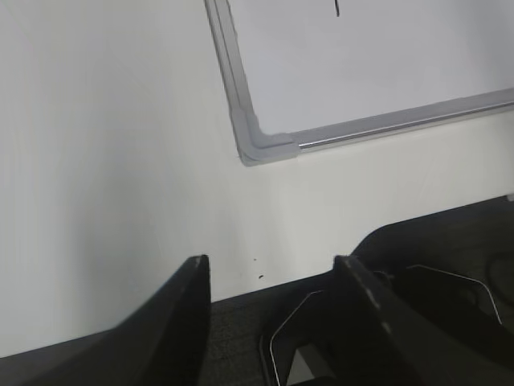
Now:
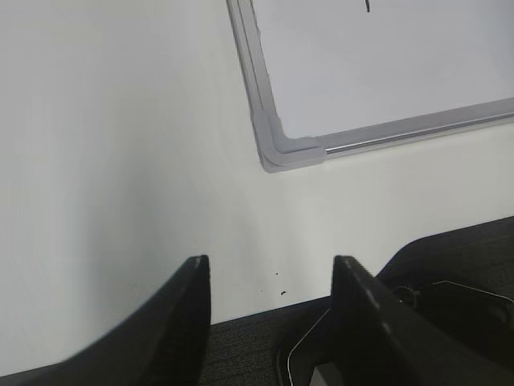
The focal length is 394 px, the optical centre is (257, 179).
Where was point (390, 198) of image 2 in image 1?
[359, 189]
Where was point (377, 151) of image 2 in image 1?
[347, 146]
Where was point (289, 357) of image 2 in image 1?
[272, 340]
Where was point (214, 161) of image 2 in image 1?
[196, 156]
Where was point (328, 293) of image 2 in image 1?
[302, 277]
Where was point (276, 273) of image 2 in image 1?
[255, 259]
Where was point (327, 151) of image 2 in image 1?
[300, 146]
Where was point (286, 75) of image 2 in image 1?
[262, 75]
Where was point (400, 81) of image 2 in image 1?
[368, 81]
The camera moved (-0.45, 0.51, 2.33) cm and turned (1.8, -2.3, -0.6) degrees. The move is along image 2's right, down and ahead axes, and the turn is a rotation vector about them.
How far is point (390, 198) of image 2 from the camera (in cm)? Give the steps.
Match in image 1: (359, 189)
Lens distortion: small
With the camera's turn undone = (359, 189) rotated by (-1.8, 2.3, 0.6) degrees = (376, 203)
Disparity in x = 376 − 390 = -14 px
Pixels from centre = 376 − 257 = 119 px
Depth = (focal length × move right − pixels from centre × move ahead) / disparity = (394 × (-0.45) − 119 × 2.33) / (-14) = (-177.3 − 277.27) / (-14) = -454.57 / (-14) = 32.5 cm
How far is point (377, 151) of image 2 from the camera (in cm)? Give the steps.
Match in image 1: (347, 146)
Lens distortion: small
With the camera's turn undone = (347, 146) rotated by (-1.8, 2.3, 0.6) degrees = (364, 159)
Disparity in x = 364 − 377 = -13 px
Pixels from centre = 364 − 257 = 107 px
Depth = (focal length × move right − pixels from centre × move ahead) / disparity = (394 × (-0.45) − 107 × 2.33) / (-13) = (-177.3 − 249.31) / (-13) = -426.61 / (-13) = 32.8 cm
